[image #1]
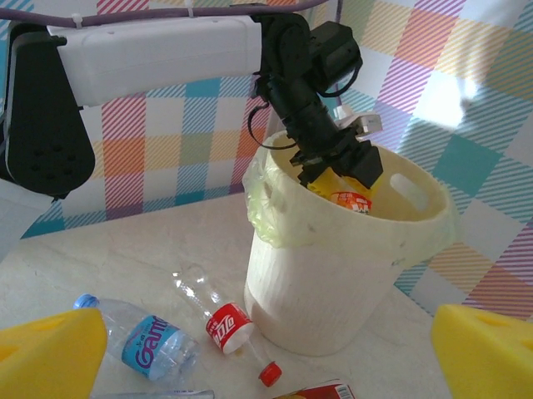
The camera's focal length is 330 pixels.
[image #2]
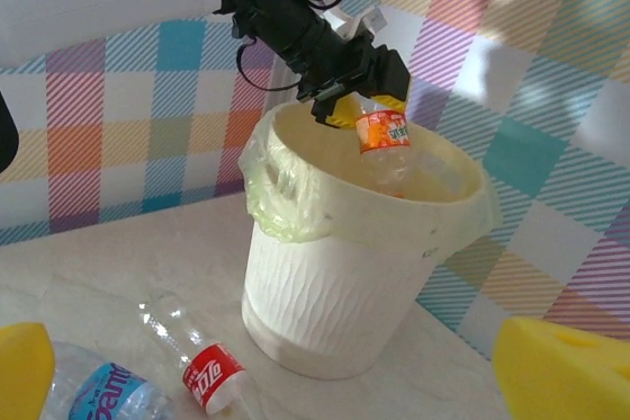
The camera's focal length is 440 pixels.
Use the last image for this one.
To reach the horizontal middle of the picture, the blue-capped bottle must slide right.
